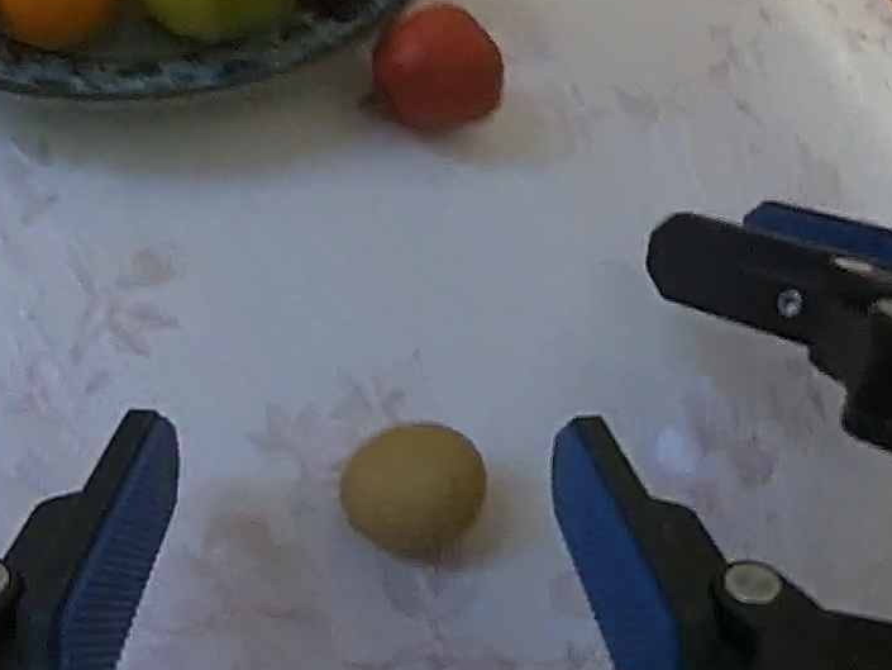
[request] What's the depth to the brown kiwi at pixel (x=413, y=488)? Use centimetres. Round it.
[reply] 13
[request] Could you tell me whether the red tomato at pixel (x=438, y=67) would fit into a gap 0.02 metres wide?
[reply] no
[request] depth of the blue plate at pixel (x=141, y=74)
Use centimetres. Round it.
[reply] 18
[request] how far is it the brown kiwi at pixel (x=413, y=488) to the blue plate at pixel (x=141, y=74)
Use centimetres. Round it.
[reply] 11
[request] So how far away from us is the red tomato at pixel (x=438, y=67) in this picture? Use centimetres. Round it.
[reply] 18
